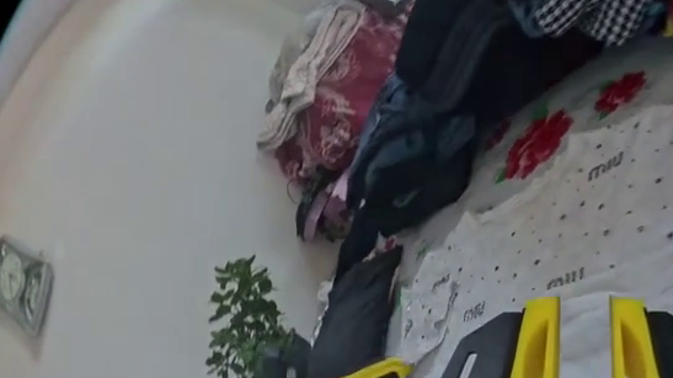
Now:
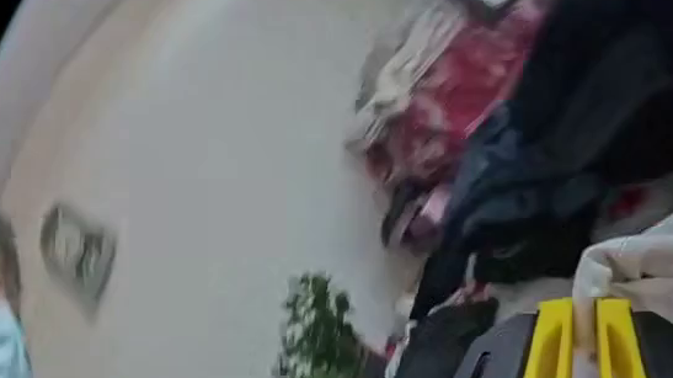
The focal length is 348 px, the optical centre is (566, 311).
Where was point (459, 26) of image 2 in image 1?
[361, 22]
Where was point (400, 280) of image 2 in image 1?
[318, 268]
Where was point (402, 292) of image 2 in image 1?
[322, 281]
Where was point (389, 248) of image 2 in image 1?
[305, 238]
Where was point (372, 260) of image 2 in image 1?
[289, 252]
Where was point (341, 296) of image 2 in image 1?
[263, 276]
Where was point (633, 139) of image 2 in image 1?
[491, 74]
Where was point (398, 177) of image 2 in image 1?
[308, 168]
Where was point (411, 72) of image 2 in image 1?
[317, 66]
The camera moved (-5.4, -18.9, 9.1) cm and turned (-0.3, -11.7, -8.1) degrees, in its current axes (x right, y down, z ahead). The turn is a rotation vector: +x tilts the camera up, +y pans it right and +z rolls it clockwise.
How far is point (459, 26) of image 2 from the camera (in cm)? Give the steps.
Match in image 1: (361, 22)
Lens distortion: too large to triangulate
Estimated depth ≈ 100.6 cm
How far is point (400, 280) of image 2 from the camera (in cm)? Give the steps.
Match in image 1: (318, 268)
Lens distortion: too large to triangulate
Estimated depth ≈ 134.3 cm
